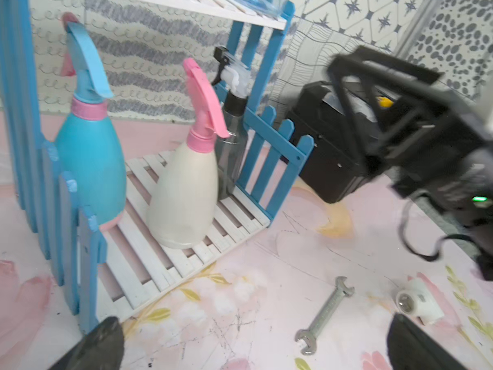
How far forward until the jaws are level with the bottle at (180, 214)?
[A] 12.4 cm
[B] 7.1 cm
[C] 4.1 cm
[D] 21.4 cm
=> D
Tell me the along-axis distance from the gripper's tips to the wrench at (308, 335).
[A] 30.1 cm
[B] 54.3 cm
[C] 97.9 cm
[D] 16.7 cm
=> D
Should the arm shift up or down, in the image from its camera, to be aimed at the wrench?
[A] down
[B] up
=> A
which way to nudge the arm for the bottle at (180, 214), left or right
[A] right
[B] left
=> B
How far across, left or right, is the wrench from the jaws?
[A] right: 6.8 cm
[B] left: 6.8 cm
=> A
